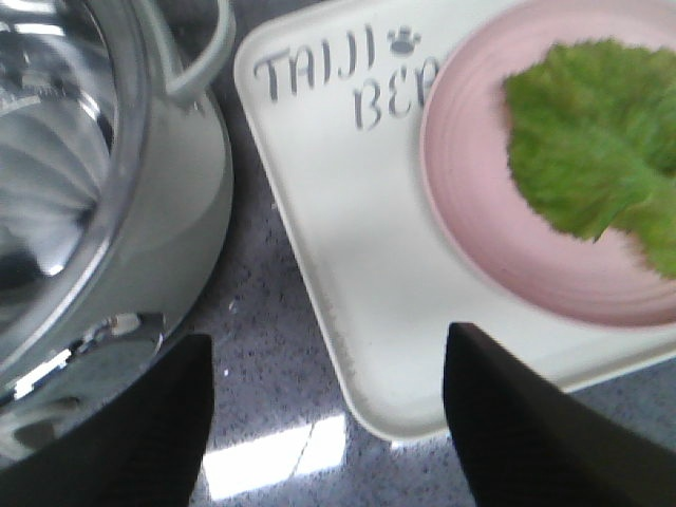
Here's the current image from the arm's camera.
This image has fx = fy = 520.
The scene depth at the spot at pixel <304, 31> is 33.6 centimetres.
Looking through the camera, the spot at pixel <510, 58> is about 32.4 centimetres away.
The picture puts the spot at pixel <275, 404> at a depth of 30.3 centimetres.
